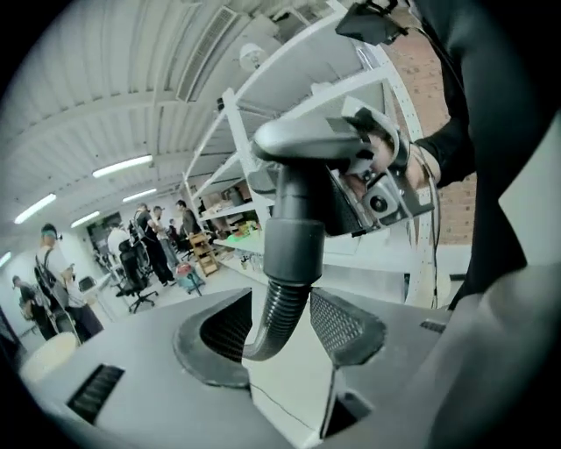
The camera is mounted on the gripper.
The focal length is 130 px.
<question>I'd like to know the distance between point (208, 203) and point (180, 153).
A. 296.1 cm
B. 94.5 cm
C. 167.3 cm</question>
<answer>C.</answer>
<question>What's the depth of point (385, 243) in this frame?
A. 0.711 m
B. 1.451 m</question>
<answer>A.</answer>
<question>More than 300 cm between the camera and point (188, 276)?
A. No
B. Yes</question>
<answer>A.</answer>
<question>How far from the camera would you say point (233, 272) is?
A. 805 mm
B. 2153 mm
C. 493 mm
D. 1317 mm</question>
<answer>B.</answer>
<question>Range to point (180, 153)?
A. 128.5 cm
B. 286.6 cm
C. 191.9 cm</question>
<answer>B.</answer>
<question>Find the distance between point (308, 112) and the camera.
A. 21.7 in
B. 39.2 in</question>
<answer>A.</answer>
